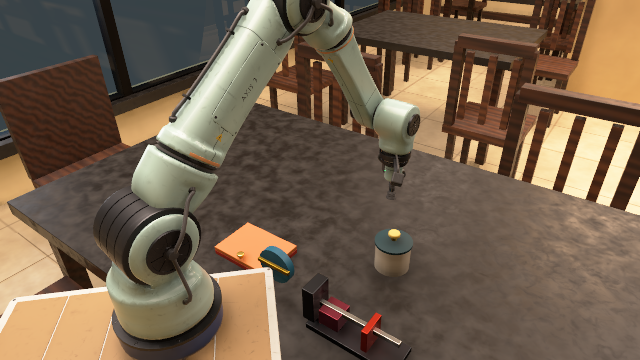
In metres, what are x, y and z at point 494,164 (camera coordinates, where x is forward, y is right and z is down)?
(3.082, 1.201, -0.107)

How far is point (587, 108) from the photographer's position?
157.8cm

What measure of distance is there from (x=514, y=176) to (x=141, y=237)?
2717mm

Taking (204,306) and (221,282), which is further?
(221,282)

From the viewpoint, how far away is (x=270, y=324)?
74.9cm

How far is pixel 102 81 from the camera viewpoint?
226.4 centimetres

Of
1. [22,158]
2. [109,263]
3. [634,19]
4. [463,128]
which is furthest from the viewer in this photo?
[634,19]

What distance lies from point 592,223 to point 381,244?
668 mm

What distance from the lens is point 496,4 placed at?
21.606 ft

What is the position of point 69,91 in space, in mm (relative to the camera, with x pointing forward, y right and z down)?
(2146, -1200, -424)

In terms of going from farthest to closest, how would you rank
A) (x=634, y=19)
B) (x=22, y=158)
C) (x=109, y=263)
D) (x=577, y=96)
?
(x=634, y=19) > (x=22, y=158) > (x=577, y=96) > (x=109, y=263)

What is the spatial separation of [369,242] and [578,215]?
64.2 centimetres

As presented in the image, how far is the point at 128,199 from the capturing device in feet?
2.056

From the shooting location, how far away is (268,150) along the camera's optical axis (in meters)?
1.706

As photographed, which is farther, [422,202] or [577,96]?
[577,96]

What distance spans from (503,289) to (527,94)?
2.933 ft

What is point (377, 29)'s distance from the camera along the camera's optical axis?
3.312 metres

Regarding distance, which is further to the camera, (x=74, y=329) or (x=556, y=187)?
(x=556, y=187)

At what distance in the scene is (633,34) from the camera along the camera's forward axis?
339.4 centimetres

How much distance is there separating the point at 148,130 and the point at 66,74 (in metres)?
1.350

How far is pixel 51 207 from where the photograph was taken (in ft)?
4.623

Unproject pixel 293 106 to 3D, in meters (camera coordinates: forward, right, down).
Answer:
(3.992, -0.236, -0.655)

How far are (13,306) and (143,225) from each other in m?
0.403
